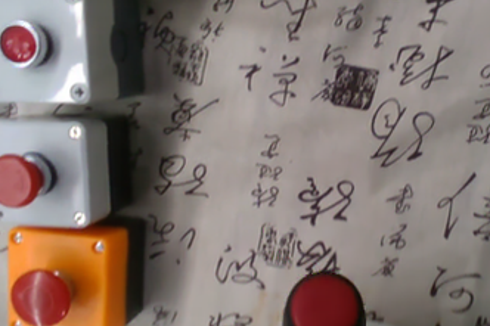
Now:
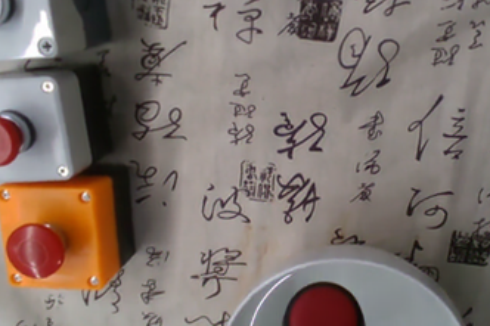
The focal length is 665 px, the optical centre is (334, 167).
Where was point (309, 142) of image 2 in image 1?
[333, 210]
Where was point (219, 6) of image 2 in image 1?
[255, 68]
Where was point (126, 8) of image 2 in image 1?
[162, 62]
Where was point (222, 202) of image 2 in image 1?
[237, 265]
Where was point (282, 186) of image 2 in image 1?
[302, 253]
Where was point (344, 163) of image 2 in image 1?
[368, 234]
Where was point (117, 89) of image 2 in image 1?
[144, 141]
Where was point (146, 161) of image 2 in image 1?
[165, 216]
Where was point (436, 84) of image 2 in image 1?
[469, 162]
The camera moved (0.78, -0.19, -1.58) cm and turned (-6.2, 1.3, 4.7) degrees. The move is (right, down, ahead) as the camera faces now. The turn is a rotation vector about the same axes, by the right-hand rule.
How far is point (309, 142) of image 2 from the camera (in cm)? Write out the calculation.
In image 1: (333, 210)
Lens distortion: small
Corrected for the turn = (333, 210) rotated by (6.2, -1.3, -4.7) degrees = (318, 139)
Shift in x = 318 - 309 = 9 px, too small to triangulate
Estimated depth ~ 50.6 cm
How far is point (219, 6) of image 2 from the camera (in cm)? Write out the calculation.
In image 1: (255, 68)
Lens distortion: small
Corrected for the turn = (255, 68) rotated by (6.2, -1.3, -4.7) degrees = (227, 0)
Shift in x = 227 - 219 = 8 px, too small to triangulate
Estimated depth ~ 47.9 cm
